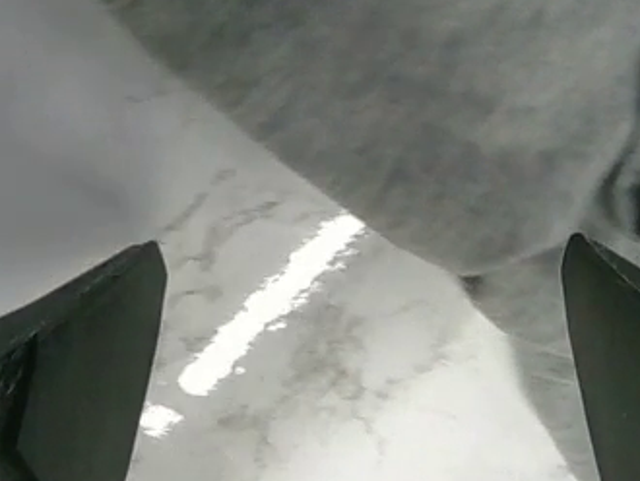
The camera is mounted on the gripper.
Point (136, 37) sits 5.5 inches from the camera.
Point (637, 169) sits 7.8 inches from the camera.
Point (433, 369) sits 8.5 inches from the camera.
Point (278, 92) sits 6.1 inches from the camera.
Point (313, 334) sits 7.5 inches from the camera.
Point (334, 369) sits 7.9 inches from the camera.
